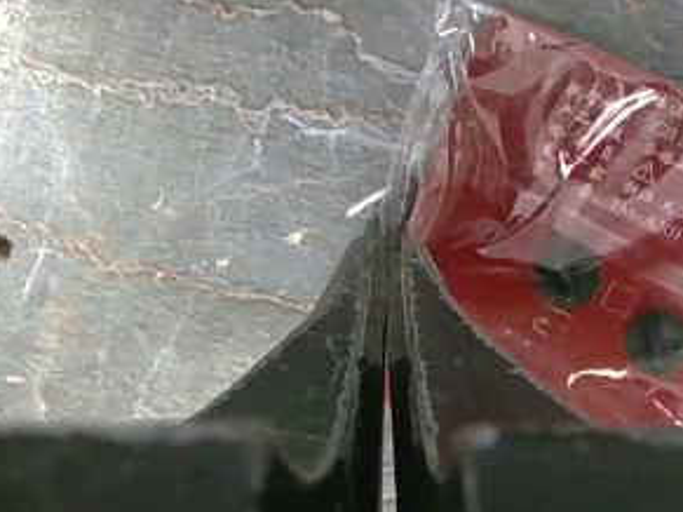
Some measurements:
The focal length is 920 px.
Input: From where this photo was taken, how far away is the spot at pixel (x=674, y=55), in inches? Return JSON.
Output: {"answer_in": 5.6}
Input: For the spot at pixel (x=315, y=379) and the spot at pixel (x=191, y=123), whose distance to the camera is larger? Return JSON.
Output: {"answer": "spot at pixel (x=191, y=123)"}
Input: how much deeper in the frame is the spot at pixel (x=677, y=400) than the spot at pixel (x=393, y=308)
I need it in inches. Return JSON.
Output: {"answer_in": 1.7}
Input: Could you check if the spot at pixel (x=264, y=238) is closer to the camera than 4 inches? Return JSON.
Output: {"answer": false}
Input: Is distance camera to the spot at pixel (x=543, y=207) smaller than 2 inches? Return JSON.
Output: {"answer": false}
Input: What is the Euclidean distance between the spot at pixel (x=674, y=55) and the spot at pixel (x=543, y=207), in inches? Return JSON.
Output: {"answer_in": 1.3}
